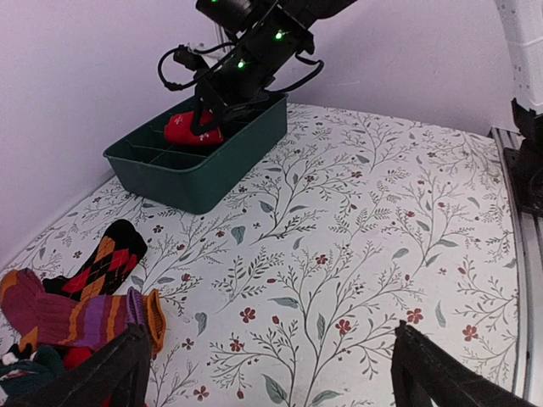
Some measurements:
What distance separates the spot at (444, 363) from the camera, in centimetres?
6.1 cm.

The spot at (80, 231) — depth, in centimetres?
42.1 cm.

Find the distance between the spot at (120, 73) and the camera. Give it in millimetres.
529 mm.

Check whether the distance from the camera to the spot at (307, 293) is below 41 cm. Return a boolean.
True

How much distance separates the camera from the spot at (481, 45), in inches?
17.8 in.

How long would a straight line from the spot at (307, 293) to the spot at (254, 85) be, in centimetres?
24.5 cm.

